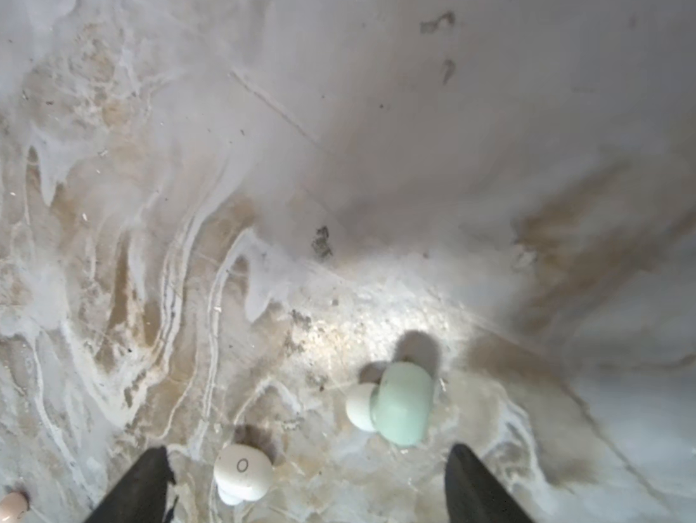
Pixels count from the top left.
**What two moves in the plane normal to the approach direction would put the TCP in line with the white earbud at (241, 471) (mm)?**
Left by 21 mm / down by 48 mm.

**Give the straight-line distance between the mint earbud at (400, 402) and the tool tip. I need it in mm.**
32 mm.

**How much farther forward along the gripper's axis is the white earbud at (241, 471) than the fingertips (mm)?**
33 mm.

